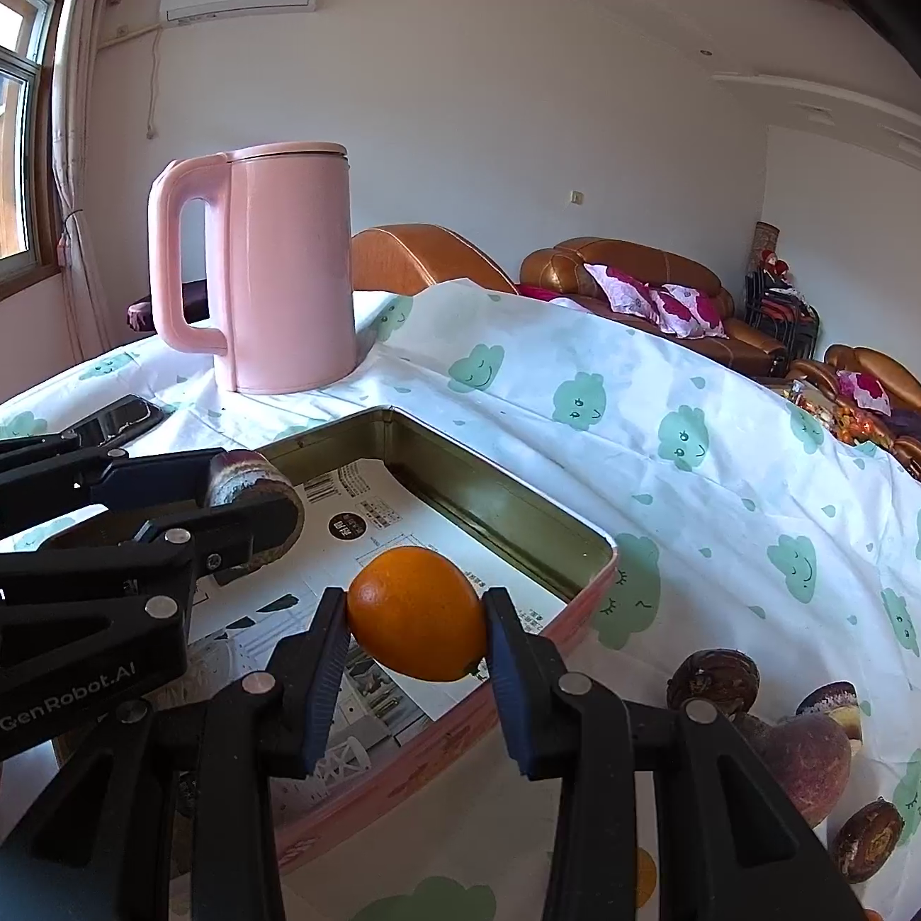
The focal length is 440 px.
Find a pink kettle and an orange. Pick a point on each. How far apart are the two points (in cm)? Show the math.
Pink kettle: pixel (278, 202), depth ≈ 26.8 cm
Orange: pixel (416, 615), depth ≈ 10.3 cm
Gap across the image ≈ 26.8 cm
Depth gap = 26.8 - 10.3 = 16.5 cm
Total distance = sqrt(gap across the image^2 + depth gap^2) = sqrt(26.8^2 + 16.5^2) = 31.5 cm
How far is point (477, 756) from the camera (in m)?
0.131
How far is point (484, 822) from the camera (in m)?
0.110
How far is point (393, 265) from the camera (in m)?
1.251
